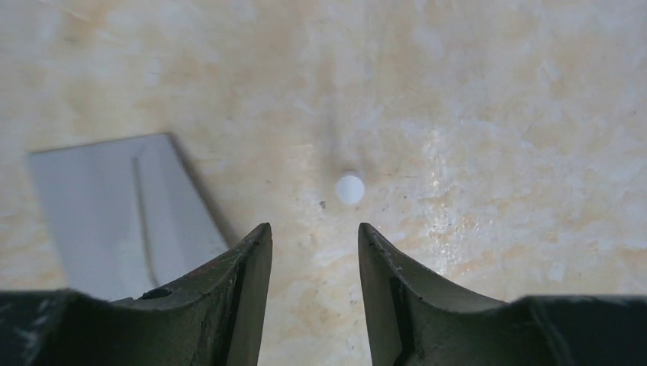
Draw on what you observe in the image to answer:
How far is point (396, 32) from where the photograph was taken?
8.68 inches

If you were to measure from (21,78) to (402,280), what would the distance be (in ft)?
1.064

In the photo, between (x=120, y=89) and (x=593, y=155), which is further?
(x=120, y=89)

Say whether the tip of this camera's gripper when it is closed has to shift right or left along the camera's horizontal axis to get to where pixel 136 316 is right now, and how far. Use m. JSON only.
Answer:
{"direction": "left", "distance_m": 0.020}

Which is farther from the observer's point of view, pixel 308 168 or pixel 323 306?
pixel 323 306

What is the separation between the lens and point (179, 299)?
2.65 inches

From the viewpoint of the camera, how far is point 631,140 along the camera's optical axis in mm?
219

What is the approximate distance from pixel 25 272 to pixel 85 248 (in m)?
0.068

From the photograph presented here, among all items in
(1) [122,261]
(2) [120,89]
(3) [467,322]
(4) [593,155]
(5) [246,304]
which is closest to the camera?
(3) [467,322]

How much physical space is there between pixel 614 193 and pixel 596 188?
13mm

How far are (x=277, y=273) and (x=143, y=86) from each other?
17.5 cm

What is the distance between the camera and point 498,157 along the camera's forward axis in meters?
0.230

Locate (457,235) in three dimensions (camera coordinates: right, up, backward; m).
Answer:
(0.099, -0.037, -0.243)

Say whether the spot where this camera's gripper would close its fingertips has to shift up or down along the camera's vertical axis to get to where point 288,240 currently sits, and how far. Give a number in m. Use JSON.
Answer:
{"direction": "down", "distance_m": 0.023}

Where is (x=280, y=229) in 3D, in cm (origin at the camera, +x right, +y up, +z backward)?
(-3.4, -3.5, -25.6)

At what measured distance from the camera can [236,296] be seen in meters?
0.085

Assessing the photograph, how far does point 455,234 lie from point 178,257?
0.718 ft

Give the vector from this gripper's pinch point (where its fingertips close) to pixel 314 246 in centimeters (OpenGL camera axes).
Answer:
(-0.3, -2.7, -10.7)

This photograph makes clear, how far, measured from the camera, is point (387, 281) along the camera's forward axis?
8.8 centimetres

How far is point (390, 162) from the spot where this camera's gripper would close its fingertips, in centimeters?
10.9

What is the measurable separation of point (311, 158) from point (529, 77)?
0.158m

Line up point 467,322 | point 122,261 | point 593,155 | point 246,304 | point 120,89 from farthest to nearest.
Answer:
point 122,261 → point 120,89 → point 593,155 → point 246,304 → point 467,322

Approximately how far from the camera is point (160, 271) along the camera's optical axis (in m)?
0.272

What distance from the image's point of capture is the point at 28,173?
0.881 feet

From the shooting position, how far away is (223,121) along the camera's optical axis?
244mm

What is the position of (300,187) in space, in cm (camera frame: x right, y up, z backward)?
(-1.7, -0.1, -24.8)

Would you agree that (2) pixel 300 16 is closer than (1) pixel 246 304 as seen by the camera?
No
